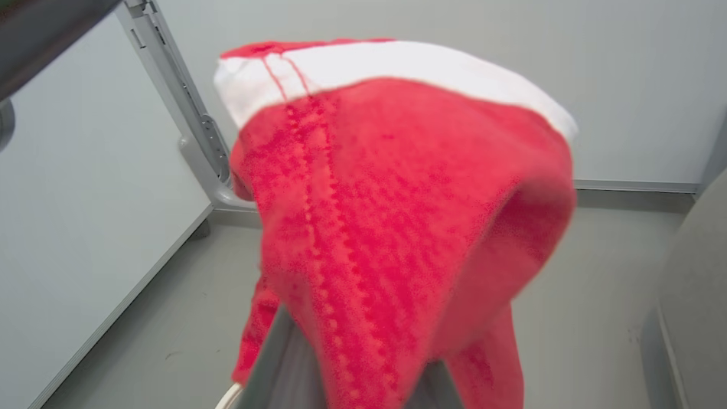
Operator: I'd like the distance from the camera to the point at 154,247. Report lengths in millimeters.
Robot: 709 mm.
Operator: What's the depth of the point at 556,296 in this frame in millimeters?
Robot: 608 mm.
Operator: depth of the point at 55,384
Report lengths in millimeters.
Robot: 556 mm.
Operator: Could you estimate how far the point at 3,21 is from the camera in millimeters?
Robot: 61 mm.
Operator: Taking depth into account, what's the distance between the point at 3,21 and the point at 55,384 in millimeters?
Robot: 719 mm.
Operator: How far into the scene is the point at 211,133, counting from the camera in millimeters?
Robot: 873 mm.
